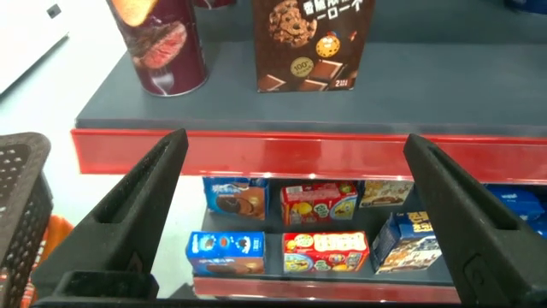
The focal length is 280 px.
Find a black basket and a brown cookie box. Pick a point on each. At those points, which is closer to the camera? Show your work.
Black basket: pixel (20, 205), depth ~ 25.1 cm
Brown cookie box: pixel (309, 43), depth ~ 21.8 cm
Comparison: 21.8 < 25.1
Answer: brown cookie box
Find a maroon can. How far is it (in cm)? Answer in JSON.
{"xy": [162, 43], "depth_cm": 21.3}
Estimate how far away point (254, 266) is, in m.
0.507
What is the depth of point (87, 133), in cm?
22.9
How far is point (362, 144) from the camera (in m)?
0.226
